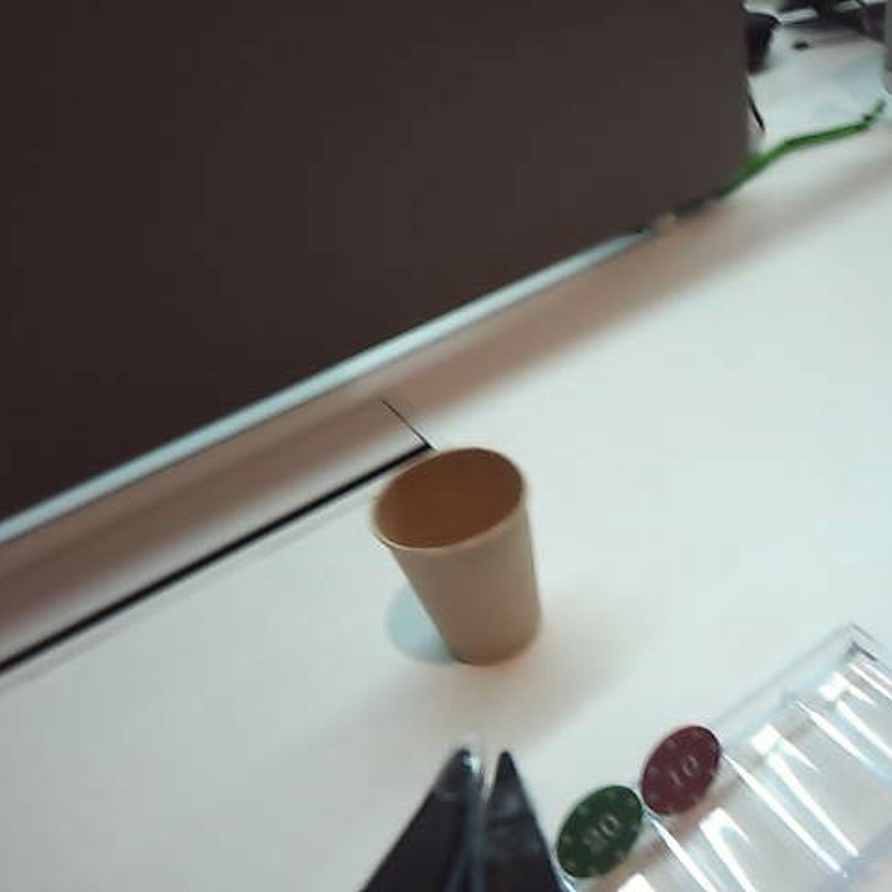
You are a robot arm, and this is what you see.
Operator: Estimate the gripper-frame move that brings the fingertips to the green chip @ 603,827. I need it in cm. Format: JSON Use signs: + is left and up and forward.
Robot: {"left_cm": -2.3, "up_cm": -20.1, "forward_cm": 14.6}
Operator: how much left or right till im lined up with the red chip @ 681,766
I need it in cm. Format: JSON Use signs: + is left.
Robot: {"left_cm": -5.4}
Operator: Which side of the fingers is the tan paper cup on, and how far over, in cm? Format: JSON Use signs: + is left.
Robot: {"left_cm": 5.1}
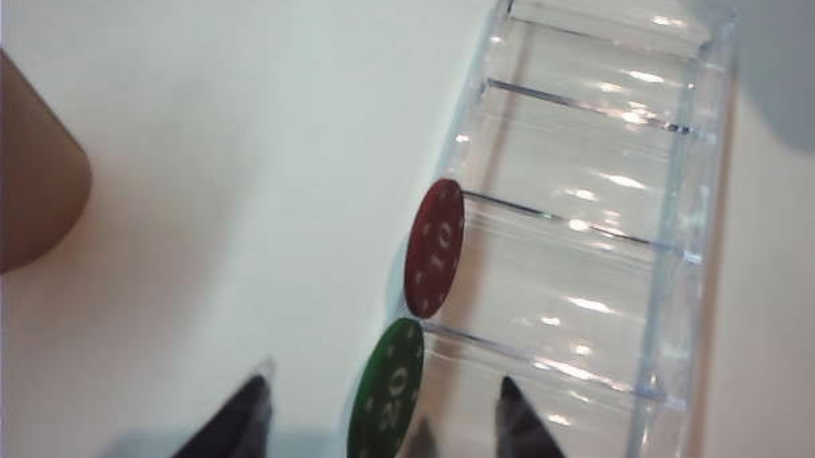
Operator: how much left or right till im lined up with the red chip @ 439,221
I need it in cm. Format: JSON Count left as positive.
Robot: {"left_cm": -0.8}
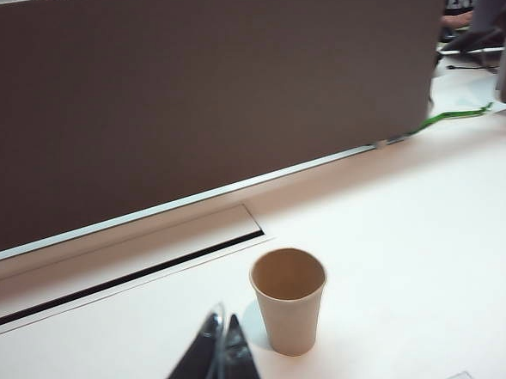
Operator: how much left or right till im lined up with the tan paper cup
I need it in cm. Format: JSON Positive means left.
Robot: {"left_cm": -3.8}
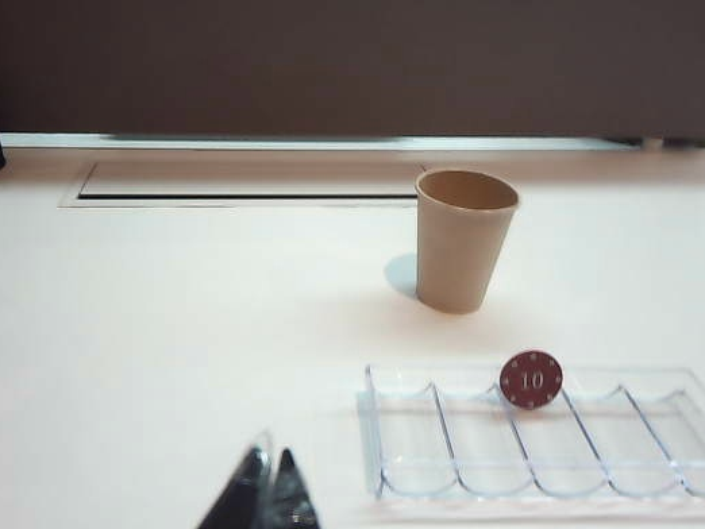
Operator: how much left or right till im lined up with the tan paper cup
I need it in cm. Format: JSON Use signs: + is left.
Robot: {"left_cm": -11.3}
